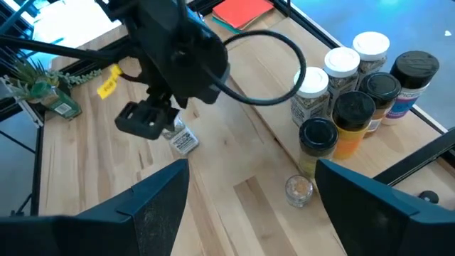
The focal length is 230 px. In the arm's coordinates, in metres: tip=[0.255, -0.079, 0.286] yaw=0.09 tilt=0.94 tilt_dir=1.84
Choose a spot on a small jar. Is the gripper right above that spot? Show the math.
Small jar: at (354, 104)
Where the gripper would land: (283, 239)
Offset right in the image ≈ 0.105 m
Offset up in the image ≈ 0.125 m
Image right, in the arm's axes = (cos(yaw), sin(yaw)) = (cos(0.09), sin(0.09)) = (0.996, 0.090)
Image up, in the arm's axes = (-sin(yaw), cos(yaw)) = (-0.090, 0.996)
Move = offset right × image right + offset up × image up = 0.105 × (0.996, 0.090) + 0.125 × (-0.090, 0.996) = (0.093, 0.134) m
New position = tip + move = (0.255, -0.079) + (0.093, 0.134) = (0.348, 0.055) m
Distance to move = √(0.093² + 0.134²) = 0.163 m
Lined up (within 0.02 m)? 0.163 ≥ 0.02, so no
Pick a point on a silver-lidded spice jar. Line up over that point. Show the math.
Silver-lidded spice jar: at (183, 141)
Where the gripper would land: (283, 239)
Offset right in the image ≈ -0.168 m
Offset up in the image ≈ 0.172 m
Image right, in the arm's axes = (cos(yaw), sin(yaw)) = (cos(0.09), sin(0.09)) = (0.996, 0.090)
Image up, in the arm's axes = (-sin(yaw), cos(yaw)) = (-0.090, 0.996)
Move = offset right × image right + offset up × image up = -0.168 × (0.996, 0.090) + 0.172 × (-0.090, 0.996) = (-0.183, 0.156) m
New position = tip + move = (0.255, -0.079) + (-0.183, 0.156) = (0.072, 0.077) m
Distance to move = √((-0.183)² + 0.156²) = 0.240 m
Lined up to begin with (within 0.02 m)? 0.240 ≥ 0.02, so no
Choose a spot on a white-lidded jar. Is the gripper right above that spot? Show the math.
White-lidded jar: at (342, 60)
Where the gripper would land: (283, 239)
Offset right in the image ≈ 0.109 m
Offset up in the image ≈ 0.200 m
Image right, in the arm's axes = (cos(yaw), sin(yaw)) = (cos(0.09), sin(0.09)) = (0.996, 0.090)
Image up, in the arm's axes = (-sin(yaw), cos(yaw)) = (-0.090, 0.996)
Move = offset right × image right + offset up × image up = 0.109 × (0.996, 0.090) + 0.200 × (-0.090, 0.996) = (0.091, 0.209) m
New position = tip + move = (0.255, -0.079) + (0.091, 0.209) = (0.346, 0.130) m
Distance to move = √(0.091² + 0.209²) = 0.228 m
Lined up (within 0.02 m)? 0.228 ≥ 0.02, so no
